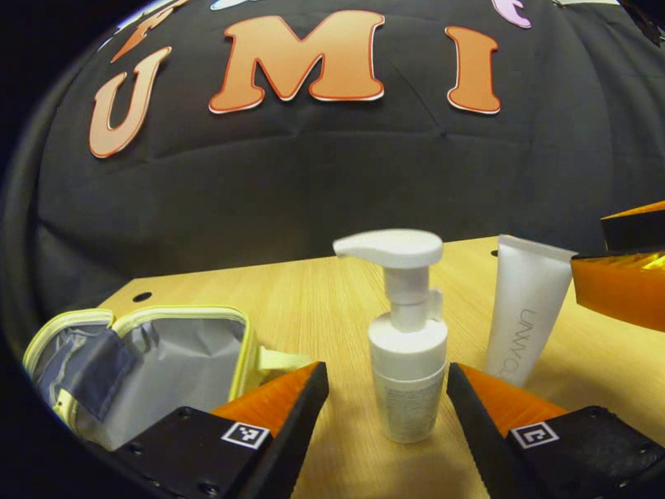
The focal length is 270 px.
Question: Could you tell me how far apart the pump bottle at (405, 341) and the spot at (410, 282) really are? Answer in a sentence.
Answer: The actual distance between the pump bottle at (405, 341) and the spot at (410, 282) is close to 3.6 cm.

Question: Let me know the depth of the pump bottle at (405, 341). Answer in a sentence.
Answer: The range from the camera to the pump bottle at (405, 341) is 11.9 cm.

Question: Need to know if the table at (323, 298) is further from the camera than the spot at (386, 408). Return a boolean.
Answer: true

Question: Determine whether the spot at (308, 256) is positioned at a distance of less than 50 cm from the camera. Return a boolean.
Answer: false

